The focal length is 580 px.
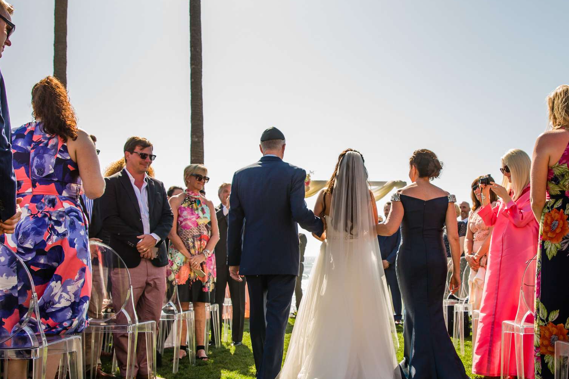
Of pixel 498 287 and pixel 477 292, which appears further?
pixel 477 292

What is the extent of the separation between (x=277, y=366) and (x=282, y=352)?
5.4 inches

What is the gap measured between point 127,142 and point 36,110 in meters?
1.83

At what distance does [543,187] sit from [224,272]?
606 centimetres

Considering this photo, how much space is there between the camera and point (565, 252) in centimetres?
377

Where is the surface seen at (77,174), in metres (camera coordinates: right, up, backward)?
(-1.42, 0.10, -4.20)

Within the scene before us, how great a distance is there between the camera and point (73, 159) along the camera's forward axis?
13.7ft

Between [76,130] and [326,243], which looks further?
[326,243]

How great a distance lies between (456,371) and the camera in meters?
5.01

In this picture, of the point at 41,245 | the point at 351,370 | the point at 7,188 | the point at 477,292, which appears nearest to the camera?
the point at 7,188

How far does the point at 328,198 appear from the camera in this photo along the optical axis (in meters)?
5.43

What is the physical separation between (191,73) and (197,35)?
87cm

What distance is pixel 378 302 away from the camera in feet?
16.5

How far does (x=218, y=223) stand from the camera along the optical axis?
8874 mm

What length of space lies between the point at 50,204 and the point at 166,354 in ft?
14.2

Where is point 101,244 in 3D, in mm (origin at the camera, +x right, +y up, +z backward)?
(-1396, -430, -4635)

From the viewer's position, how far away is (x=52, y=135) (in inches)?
163

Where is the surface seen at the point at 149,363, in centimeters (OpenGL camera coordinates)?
(-127, -167, -563)

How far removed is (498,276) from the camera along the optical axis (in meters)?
5.63

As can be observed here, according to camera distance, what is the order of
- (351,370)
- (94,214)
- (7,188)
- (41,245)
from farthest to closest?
(94,214), (351,370), (41,245), (7,188)

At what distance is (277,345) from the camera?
17.3 feet

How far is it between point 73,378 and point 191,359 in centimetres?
326
